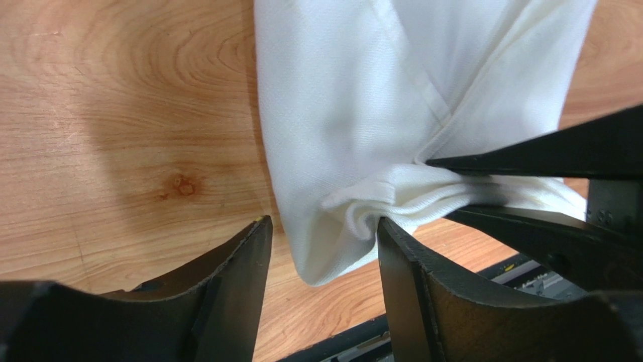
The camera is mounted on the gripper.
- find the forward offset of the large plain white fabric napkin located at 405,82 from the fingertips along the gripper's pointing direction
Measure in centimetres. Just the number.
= 6.7
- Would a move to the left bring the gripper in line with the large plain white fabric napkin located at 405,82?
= No.
